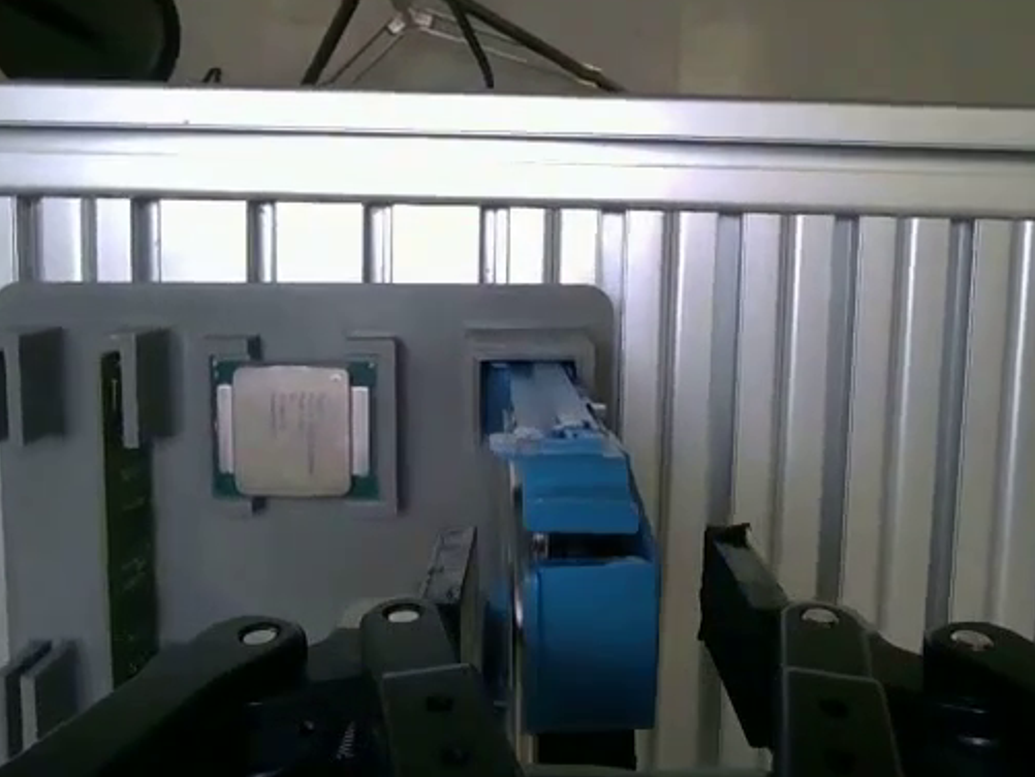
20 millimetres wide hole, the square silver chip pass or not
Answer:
Nope.
